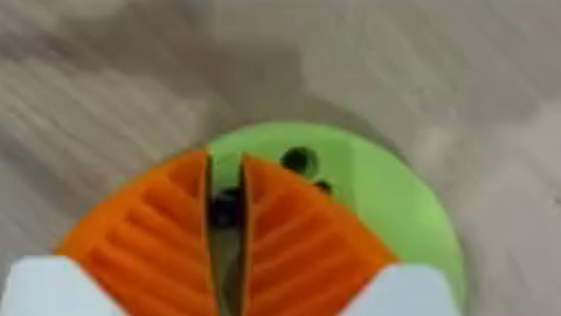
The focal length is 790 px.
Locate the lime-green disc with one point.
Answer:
(375, 211)

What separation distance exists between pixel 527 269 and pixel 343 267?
0.281ft

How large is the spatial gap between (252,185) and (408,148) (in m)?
0.058

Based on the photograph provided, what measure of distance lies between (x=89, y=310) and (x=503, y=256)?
0.415 ft

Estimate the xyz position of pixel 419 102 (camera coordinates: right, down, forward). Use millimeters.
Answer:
(37, -15, 221)

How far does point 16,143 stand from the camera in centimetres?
21.4

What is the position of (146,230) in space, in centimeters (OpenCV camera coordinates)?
(-3.0, 1.6, 17.3)

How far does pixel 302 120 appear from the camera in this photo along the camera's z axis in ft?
0.720

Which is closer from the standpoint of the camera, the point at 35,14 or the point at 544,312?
the point at 35,14

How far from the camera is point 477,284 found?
0.751 ft

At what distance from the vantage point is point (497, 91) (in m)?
0.223

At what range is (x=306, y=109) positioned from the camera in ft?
0.720

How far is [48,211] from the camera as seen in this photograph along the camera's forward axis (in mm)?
217

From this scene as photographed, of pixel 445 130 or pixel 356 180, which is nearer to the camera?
pixel 356 180

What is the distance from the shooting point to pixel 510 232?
22.8 cm

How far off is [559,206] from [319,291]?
9.8 centimetres

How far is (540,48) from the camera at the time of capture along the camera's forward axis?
8.75 inches
